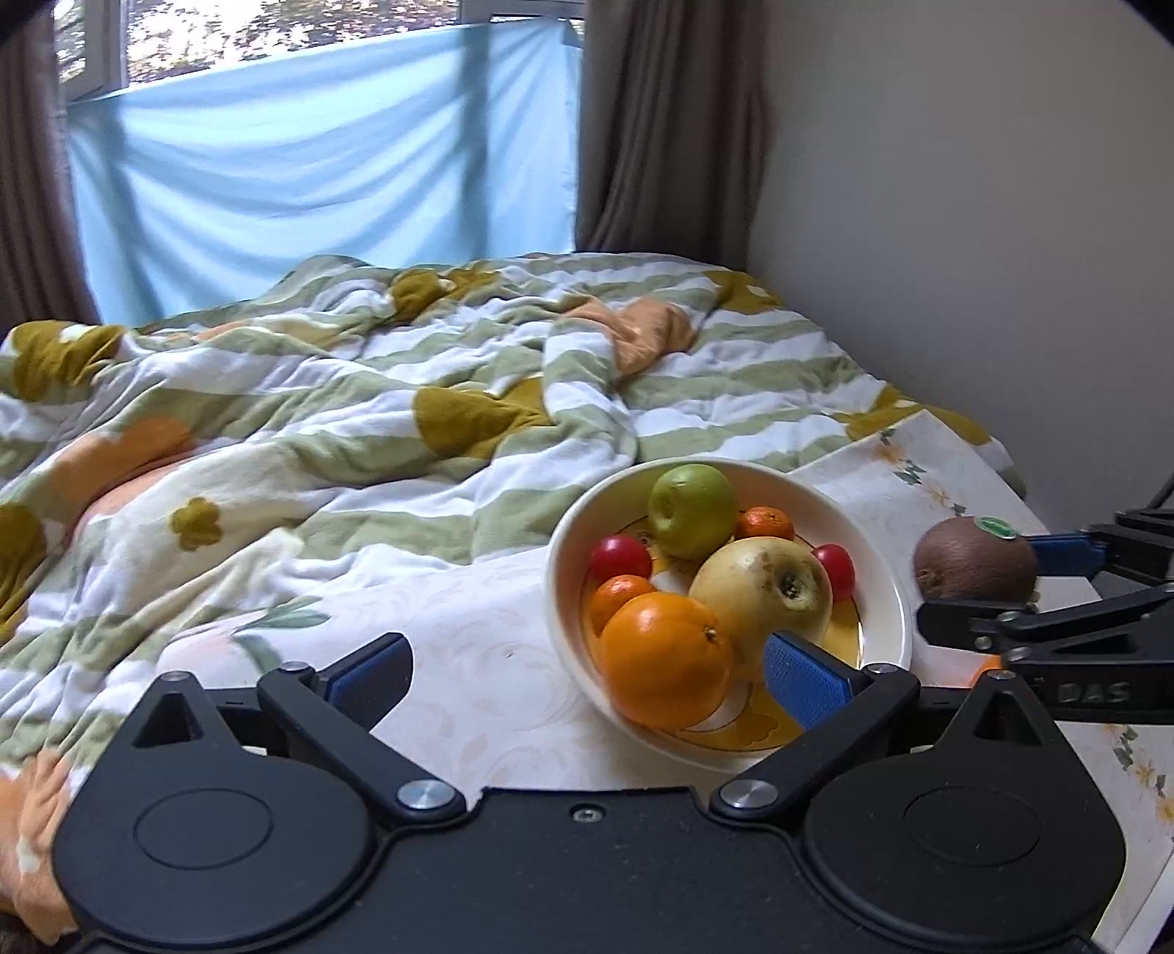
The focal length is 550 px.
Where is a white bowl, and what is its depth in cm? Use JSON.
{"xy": [892, 588], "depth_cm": 26.7}
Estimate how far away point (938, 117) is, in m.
0.61
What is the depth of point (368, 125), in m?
0.96
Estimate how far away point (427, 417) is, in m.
0.62
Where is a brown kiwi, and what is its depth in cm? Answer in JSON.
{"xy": [976, 558], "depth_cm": 17.0}
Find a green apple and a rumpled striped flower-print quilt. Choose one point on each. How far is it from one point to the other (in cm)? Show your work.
Green apple: at (690, 511), depth ≈ 28.2 cm
Rumpled striped flower-print quilt: at (331, 412), depth ≈ 64.2 cm
Offset in the image plane ≈ 40.4 cm
Depth offset = 64.2 - 28.2 = 36.0 cm
Total distance = sqrt(offset in the image plane^2 + depth offset^2) = sqrt(40.4^2 + 36.0^2) = 54.1 cm
